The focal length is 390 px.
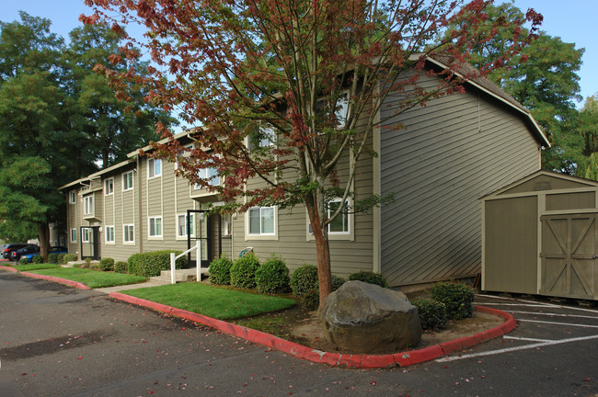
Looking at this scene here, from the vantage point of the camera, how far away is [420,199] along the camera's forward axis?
11.6 m

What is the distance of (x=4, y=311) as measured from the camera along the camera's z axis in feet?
34.7

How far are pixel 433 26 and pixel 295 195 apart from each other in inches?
171

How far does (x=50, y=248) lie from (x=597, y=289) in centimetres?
3757

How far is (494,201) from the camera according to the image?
37.5 feet

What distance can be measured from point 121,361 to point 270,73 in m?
5.83

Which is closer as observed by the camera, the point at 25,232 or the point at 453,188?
the point at 453,188

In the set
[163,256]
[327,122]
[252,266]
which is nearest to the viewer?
[327,122]

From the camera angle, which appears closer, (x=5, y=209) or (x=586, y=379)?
(x=586, y=379)

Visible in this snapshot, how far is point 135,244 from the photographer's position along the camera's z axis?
2267 cm

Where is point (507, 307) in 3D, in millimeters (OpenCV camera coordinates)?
(5030, 2631, 9352)

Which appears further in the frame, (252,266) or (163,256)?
(163,256)

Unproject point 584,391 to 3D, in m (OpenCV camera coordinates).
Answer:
(3.26, 2.20, 4.42)

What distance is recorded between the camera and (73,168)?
37.6 m

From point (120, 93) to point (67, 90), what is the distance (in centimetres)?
3634

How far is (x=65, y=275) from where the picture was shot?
19.0 meters

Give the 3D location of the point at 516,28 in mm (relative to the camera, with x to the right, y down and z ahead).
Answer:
(3861, -3012, 6875)

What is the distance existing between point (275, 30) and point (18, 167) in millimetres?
28156

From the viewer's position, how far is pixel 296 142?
284 inches

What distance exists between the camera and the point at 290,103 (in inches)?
295

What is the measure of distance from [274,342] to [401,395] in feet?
8.59

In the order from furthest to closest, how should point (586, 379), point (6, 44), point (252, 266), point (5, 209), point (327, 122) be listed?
point (6, 44) → point (5, 209) → point (252, 266) → point (327, 122) → point (586, 379)

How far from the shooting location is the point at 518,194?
1080 centimetres
